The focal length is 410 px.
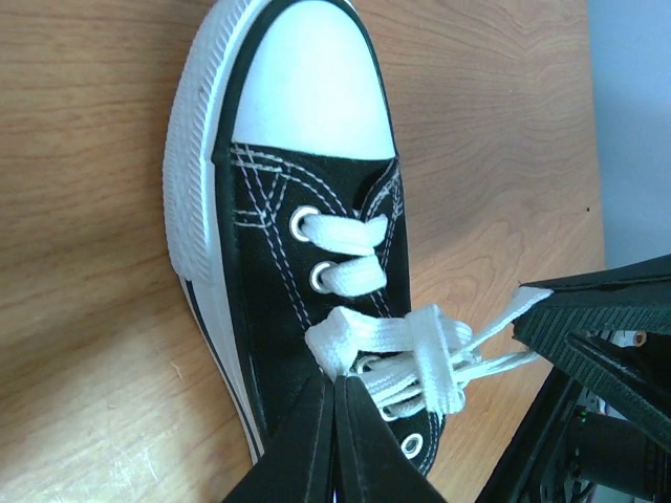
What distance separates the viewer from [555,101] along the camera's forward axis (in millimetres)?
387

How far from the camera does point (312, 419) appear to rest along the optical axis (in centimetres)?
7.2

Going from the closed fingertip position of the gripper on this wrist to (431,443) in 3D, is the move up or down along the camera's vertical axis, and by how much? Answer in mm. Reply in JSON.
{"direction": "down", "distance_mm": 32}

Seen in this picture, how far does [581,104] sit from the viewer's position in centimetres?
45.5

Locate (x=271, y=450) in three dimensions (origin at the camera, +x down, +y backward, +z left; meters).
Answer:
(0.030, -0.062, 0.009)

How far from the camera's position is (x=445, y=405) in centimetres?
10.9

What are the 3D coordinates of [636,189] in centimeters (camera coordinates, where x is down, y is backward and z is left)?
(-8.8, -55.5, -41.8)

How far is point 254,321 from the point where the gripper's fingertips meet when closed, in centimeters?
2.9

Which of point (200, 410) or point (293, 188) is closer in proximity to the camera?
point (293, 188)

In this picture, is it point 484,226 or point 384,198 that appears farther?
point 484,226

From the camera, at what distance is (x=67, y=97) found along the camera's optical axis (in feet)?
0.34

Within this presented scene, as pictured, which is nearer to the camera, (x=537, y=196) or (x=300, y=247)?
(x=300, y=247)

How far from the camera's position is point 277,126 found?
10.3 centimetres

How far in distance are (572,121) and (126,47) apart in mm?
454

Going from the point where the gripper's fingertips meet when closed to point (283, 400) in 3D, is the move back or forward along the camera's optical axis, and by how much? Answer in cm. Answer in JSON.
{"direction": "forward", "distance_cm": 1.9}

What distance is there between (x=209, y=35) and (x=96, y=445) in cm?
11.1

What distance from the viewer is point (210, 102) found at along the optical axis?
0.10 meters

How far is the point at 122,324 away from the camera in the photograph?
0.365 ft

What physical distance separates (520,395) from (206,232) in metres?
0.31

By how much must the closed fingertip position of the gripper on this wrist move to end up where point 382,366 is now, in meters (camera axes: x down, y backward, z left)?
(-0.003, -0.019, -0.013)

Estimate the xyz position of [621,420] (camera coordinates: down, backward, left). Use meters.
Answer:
(0.154, -0.375, -0.268)

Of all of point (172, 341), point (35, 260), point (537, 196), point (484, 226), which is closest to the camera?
point (35, 260)

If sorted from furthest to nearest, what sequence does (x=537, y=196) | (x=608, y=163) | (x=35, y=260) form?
1. (x=608, y=163)
2. (x=537, y=196)
3. (x=35, y=260)

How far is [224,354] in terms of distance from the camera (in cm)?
11.5

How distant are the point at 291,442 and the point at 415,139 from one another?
0.18 m

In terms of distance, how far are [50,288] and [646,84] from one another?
664 millimetres

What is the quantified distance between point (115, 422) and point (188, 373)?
0.02 m
